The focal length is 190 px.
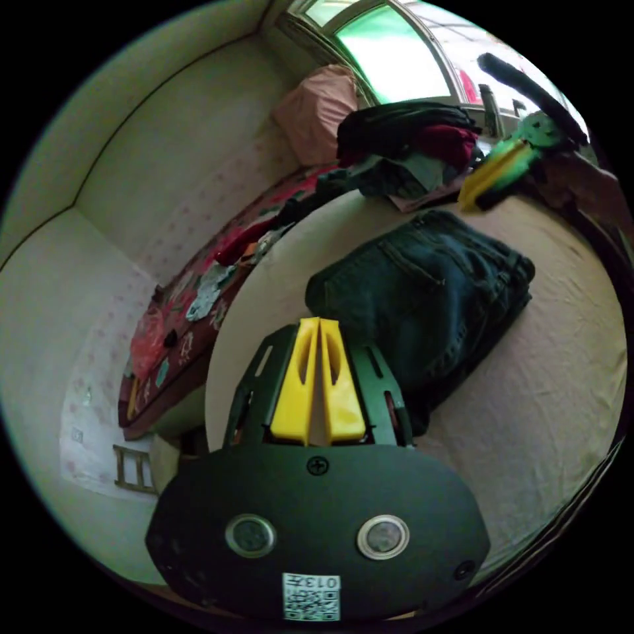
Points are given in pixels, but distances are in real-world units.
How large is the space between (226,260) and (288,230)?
579 mm

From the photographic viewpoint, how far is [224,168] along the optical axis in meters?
1.96

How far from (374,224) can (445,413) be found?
532 mm

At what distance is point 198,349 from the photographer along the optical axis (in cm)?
85.4

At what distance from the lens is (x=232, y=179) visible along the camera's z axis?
6.931 ft

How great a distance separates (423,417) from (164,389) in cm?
142.6

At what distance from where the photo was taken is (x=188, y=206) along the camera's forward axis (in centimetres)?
211.5

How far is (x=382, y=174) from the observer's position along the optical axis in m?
0.43

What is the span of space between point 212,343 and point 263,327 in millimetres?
482

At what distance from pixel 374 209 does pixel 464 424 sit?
0.65m

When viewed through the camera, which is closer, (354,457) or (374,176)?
(354,457)

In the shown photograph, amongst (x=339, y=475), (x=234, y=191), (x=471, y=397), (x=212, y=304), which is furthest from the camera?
(x=234, y=191)

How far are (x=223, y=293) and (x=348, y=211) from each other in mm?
791

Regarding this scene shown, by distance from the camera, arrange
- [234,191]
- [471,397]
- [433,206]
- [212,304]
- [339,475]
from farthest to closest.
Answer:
[234,191] > [212,304] > [433,206] > [471,397] > [339,475]

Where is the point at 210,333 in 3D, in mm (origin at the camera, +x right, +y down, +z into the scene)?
(-556, 54, 851)

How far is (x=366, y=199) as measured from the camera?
611 millimetres

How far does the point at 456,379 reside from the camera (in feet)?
0.72

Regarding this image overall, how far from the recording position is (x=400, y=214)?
1.569 ft

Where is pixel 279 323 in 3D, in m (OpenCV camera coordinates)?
(-0.108, 0.003, 0.496)

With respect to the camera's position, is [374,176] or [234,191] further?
[234,191]

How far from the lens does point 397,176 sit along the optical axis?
39.6 cm

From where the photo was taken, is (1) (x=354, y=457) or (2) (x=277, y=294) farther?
(2) (x=277, y=294)

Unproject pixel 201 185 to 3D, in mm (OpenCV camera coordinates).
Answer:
(-1777, -2064, 1997)
